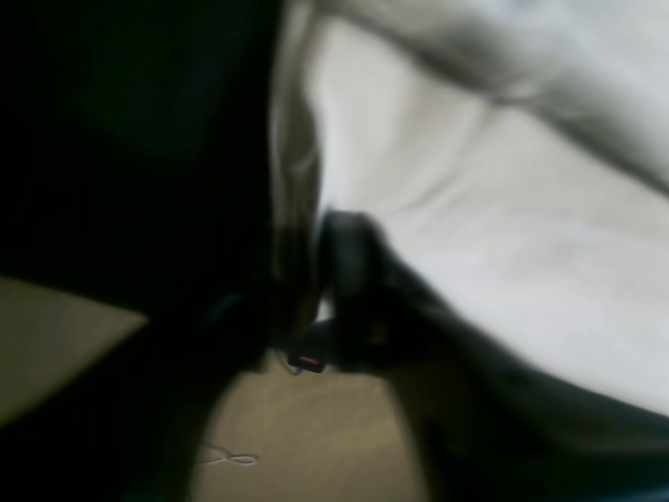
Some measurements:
Estimate how far from the lens pixel <242, 38> is. Use centimetres. No need to be exact. approx. 10 cm
What's the distance to pixel <193, 35> from the camera position? Use centimetres. No need to be exact. approx. 9 cm
Measure how far pixel <242, 38> and pixel <122, 42> are from each other. Use centimetres. No need to be exact. approx. 3 cm
